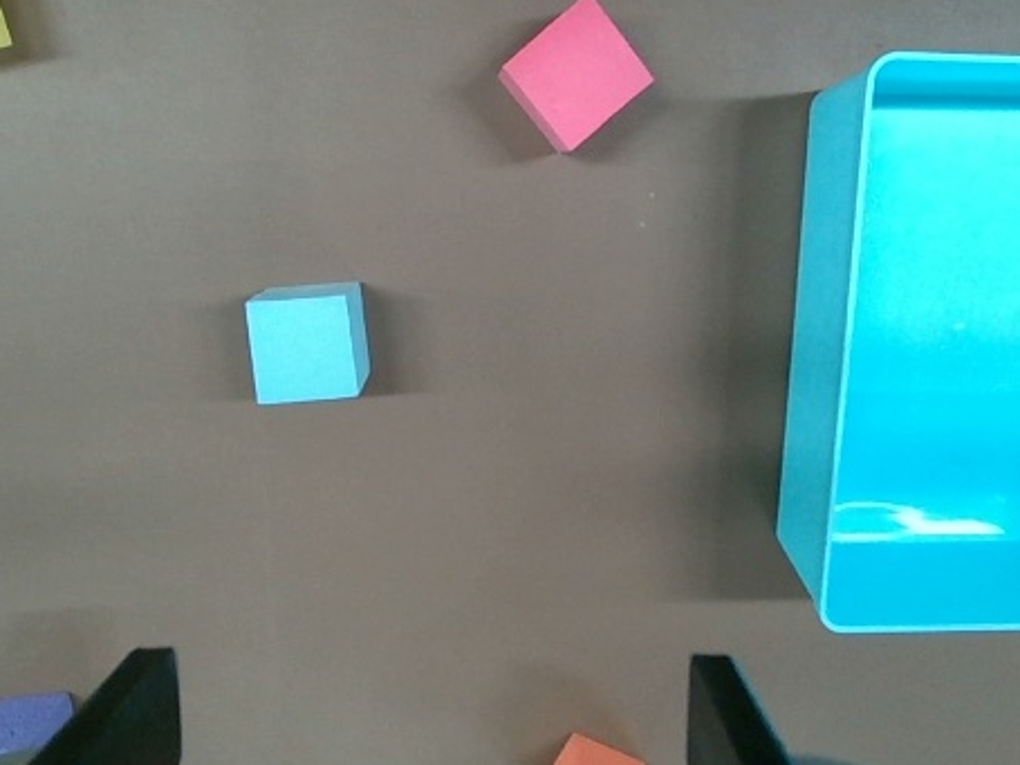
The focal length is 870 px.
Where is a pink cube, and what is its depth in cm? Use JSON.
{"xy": [579, 72], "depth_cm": 46.9}
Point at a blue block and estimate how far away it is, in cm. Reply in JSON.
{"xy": [23, 723], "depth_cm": 56.8}
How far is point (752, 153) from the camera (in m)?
0.54
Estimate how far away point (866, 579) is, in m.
0.54
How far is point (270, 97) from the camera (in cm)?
52.2
